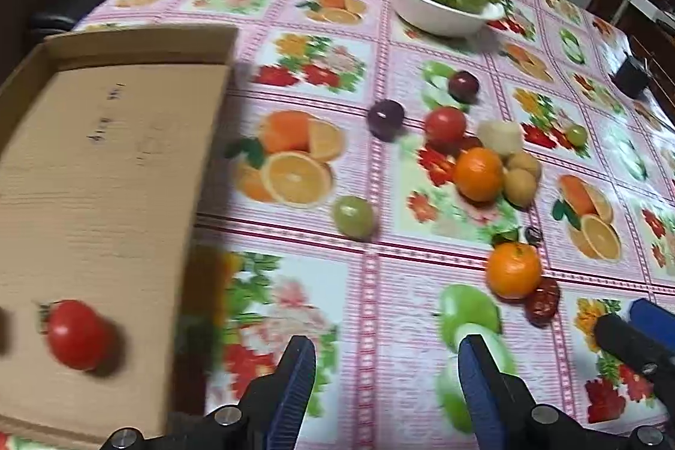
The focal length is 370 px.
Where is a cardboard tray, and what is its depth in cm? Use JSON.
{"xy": [105, 192], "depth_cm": 17.6}
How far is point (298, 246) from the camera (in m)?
0.20
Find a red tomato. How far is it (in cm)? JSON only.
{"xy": [78, 335], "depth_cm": 11.5}
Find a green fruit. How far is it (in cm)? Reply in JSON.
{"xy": [353, 216], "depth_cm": 20.3}
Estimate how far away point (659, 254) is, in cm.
28.6
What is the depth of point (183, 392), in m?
0.14
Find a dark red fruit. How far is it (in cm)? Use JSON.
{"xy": [544, 301], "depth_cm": 20.4}
